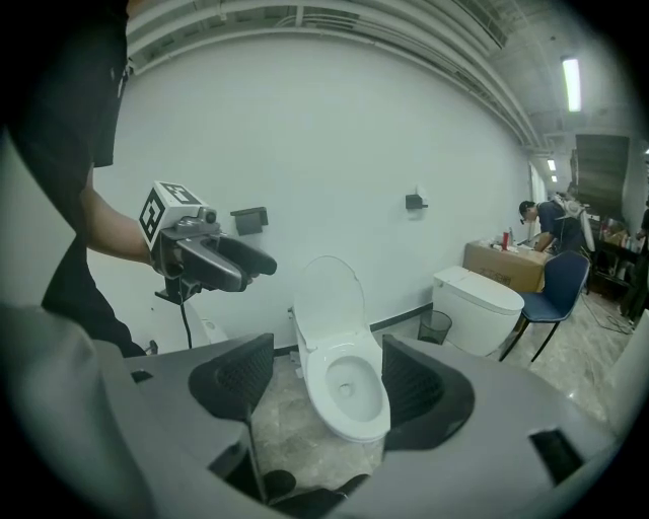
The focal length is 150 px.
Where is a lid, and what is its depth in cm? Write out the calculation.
Position in the image: (330, 301)
Edges: (294, 304), (361, 289)
Apparent size = sqrt((361 - 294)^2 + (304 - 289)^2) = 69 px
True size ≈ 33.6 cm
Distance from the camera = focal length * true size / apparent size = 150 * 33.6 / 69 = 73.0 cm
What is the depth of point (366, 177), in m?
0.90
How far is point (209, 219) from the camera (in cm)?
19.6
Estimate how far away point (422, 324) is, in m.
0.93
